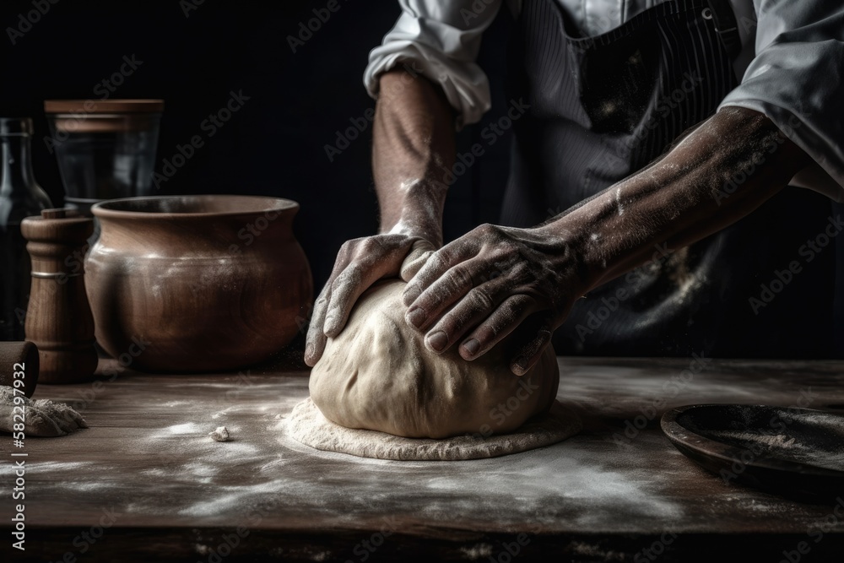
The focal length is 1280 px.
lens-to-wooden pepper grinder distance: 1.3 metres
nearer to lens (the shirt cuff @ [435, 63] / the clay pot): The clay pot
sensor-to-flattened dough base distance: 1.2 metres
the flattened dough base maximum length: 0.3 metres
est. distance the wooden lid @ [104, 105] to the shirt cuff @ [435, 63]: 0.5 metres
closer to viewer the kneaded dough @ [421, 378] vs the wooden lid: The kneaded dough
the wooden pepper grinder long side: 0.2 metres
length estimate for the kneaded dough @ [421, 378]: 0.2 metres
